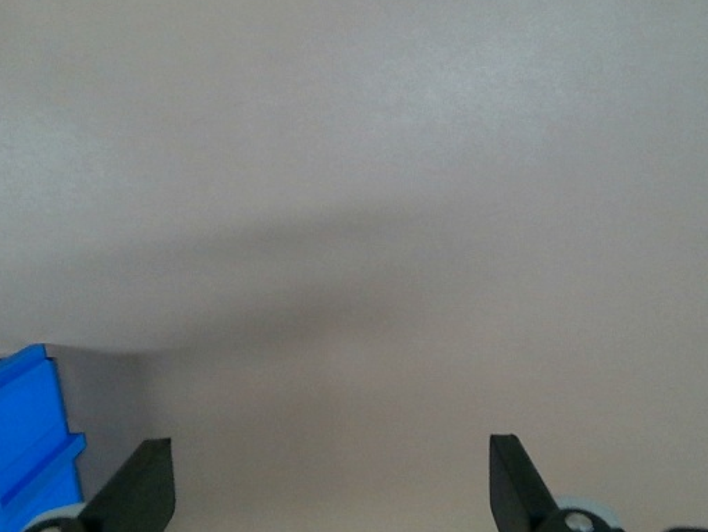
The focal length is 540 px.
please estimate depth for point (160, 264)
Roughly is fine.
approximately 61 centimeters
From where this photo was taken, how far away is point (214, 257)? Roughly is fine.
approximately 60 centimeters
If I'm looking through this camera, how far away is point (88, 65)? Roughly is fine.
approximately 56 centimeters
